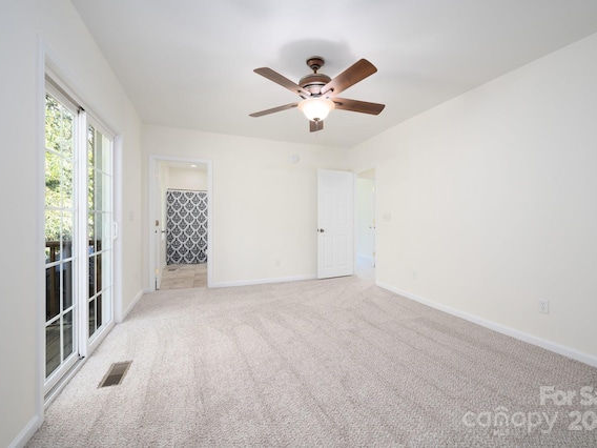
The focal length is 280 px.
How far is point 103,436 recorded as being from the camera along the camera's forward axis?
1468 mm

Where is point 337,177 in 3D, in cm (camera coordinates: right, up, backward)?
(77, 89, -535)

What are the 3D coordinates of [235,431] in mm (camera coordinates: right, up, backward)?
(-318, -1072, -1473)

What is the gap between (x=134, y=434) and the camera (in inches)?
58.1

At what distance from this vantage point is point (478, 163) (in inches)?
115

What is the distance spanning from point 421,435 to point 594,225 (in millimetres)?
2062

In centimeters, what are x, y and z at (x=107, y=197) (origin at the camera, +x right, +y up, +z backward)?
(-190, 27, -292)

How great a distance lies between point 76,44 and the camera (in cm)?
200

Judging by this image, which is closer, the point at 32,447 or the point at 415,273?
the point at 32,447

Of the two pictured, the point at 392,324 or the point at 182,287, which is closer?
the point at 392,324

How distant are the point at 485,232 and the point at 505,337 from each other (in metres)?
1.02

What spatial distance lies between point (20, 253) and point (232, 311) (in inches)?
89.9

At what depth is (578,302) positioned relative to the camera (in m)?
2.14

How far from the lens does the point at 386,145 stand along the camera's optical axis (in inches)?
174

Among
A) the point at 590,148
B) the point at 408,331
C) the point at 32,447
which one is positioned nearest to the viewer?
the point at 32,447

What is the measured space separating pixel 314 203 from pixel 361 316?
8.45ft

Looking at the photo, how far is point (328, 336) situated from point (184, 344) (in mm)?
1302

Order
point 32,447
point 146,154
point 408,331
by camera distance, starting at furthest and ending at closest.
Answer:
point 146,154 → point 408,331 → point 32,447

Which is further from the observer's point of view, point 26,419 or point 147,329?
point 147,329

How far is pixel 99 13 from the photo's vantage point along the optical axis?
2.04 m

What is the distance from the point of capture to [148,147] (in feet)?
14.3

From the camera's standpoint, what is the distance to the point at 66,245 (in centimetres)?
207

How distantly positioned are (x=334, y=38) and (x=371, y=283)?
3.72 m
